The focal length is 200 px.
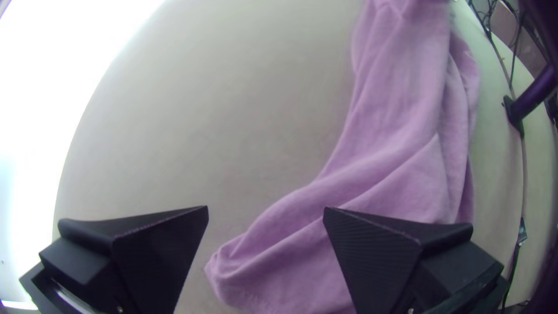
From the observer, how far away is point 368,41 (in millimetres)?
160

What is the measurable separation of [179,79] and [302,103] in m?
0.153

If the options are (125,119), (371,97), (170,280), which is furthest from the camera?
(125,119)

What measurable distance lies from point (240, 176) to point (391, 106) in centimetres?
13.6

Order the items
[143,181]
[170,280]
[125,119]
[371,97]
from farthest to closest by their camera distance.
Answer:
[125,119] > [143,181] > [371,97] > [170,280]

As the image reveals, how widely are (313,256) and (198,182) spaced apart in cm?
11.3

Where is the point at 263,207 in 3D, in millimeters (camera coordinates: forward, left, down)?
(150, 1, 36)

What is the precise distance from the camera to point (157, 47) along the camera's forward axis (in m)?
0.260

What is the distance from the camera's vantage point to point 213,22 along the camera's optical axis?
0.238 m

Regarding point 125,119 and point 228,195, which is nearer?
point 228,195

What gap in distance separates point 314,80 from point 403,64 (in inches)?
3.46

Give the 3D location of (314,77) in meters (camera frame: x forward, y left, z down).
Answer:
(0.171, -0.046, -0.077)

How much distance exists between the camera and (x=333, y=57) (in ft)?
0.566

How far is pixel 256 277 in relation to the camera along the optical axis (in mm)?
119

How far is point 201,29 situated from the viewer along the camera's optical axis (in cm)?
24.0

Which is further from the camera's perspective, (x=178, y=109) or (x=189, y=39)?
(x=189, y=39)

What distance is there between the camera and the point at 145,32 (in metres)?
0.301

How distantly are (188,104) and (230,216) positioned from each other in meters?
0.125

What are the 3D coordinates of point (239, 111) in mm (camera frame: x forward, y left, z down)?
(179, 23, -45)

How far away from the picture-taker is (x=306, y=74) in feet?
0.571

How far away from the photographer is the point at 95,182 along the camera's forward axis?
0.701 feet

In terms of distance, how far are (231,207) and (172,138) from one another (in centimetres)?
9.8

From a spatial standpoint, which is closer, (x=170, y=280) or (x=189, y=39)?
(x=170, y=280)
